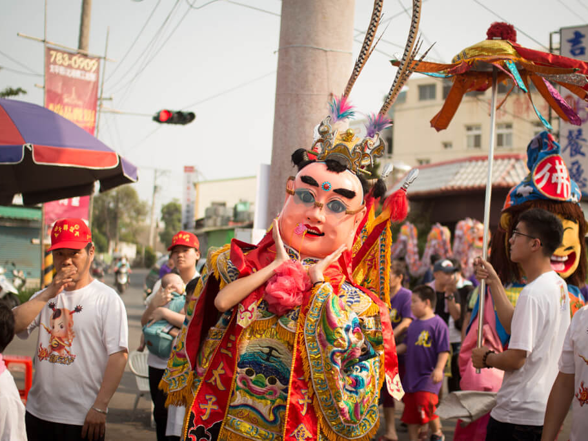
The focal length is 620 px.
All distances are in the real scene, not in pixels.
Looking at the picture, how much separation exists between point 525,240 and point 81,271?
2636 millimetres

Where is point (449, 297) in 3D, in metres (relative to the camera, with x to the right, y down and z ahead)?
(1.85, 0.92, 7.40)

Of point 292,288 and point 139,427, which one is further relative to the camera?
point 139,427

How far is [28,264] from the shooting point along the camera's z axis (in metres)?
24.2

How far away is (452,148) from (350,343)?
27.6 meters

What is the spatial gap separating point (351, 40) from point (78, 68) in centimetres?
892

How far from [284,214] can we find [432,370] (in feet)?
10.7

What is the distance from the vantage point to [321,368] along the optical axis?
10.5 feet

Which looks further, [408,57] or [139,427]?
[139,427]

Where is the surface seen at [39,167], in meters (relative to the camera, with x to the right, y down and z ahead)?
(-2.28, -0.48, 5.63)

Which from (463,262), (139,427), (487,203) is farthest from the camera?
(463,262)

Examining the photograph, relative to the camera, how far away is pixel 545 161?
4679 millimetres

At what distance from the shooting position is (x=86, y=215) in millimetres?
13291

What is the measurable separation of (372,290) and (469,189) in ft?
51.9

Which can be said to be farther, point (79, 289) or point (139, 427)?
point (139, 427)

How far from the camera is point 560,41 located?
14.5m

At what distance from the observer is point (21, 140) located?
176 inches

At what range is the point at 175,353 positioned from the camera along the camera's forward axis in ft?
11.7

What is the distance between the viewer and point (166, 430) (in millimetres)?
4902

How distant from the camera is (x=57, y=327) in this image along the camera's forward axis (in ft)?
12.0

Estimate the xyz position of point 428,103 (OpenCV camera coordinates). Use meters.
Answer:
(6.43, -5.57, 29.65)

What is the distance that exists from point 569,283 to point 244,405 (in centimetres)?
280

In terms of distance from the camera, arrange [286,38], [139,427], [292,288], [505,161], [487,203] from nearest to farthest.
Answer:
1. [292,288]
2. [487,203]
3. [286,38]
4. [139,427]
5. [505,161]
